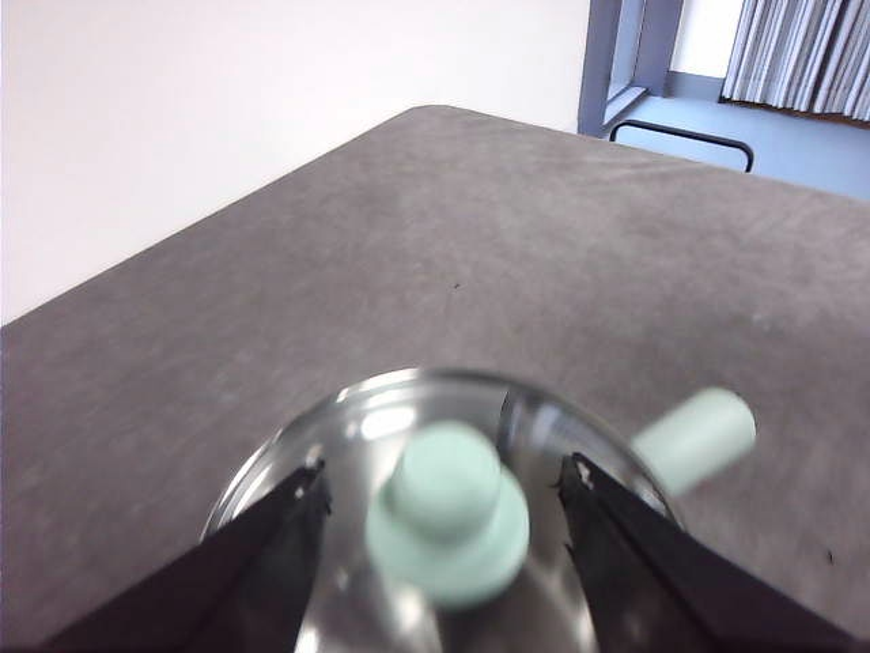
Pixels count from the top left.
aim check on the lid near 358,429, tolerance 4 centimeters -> No
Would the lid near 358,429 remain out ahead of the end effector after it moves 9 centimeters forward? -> Yes
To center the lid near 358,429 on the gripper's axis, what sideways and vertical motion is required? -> 3.7 centimeters left; 5.8 centimeters down
